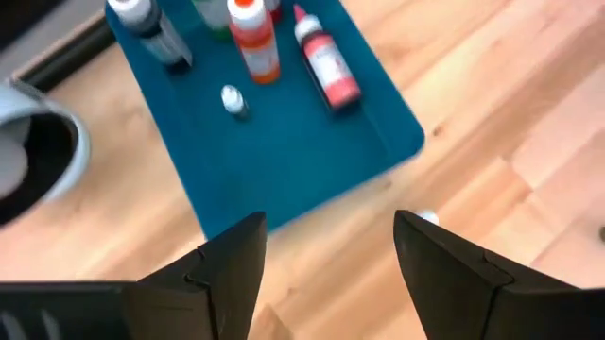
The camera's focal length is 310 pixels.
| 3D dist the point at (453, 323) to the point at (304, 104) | 27 cm. |
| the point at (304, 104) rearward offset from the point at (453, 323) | 24 cm. |
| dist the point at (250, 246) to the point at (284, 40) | 29 cm. |
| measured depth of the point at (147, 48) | 28 cm. |
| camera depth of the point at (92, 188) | 31 cm. |
